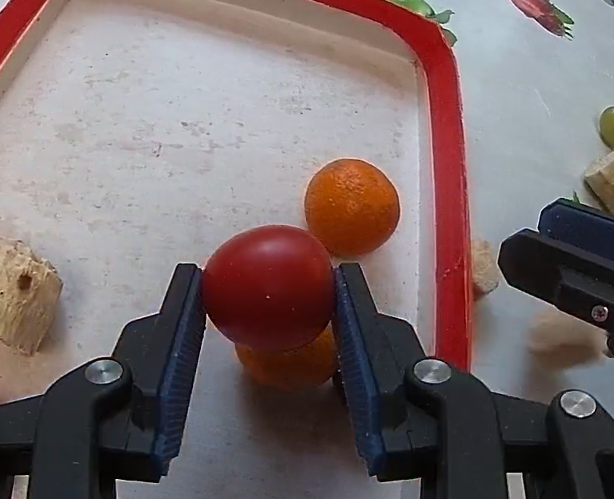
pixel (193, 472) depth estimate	5.8 inches.
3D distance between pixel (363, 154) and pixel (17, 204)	5.9 inches.
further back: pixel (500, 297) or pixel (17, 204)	Pixel (500, 297).
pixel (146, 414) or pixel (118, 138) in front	Pixel (146, 414).
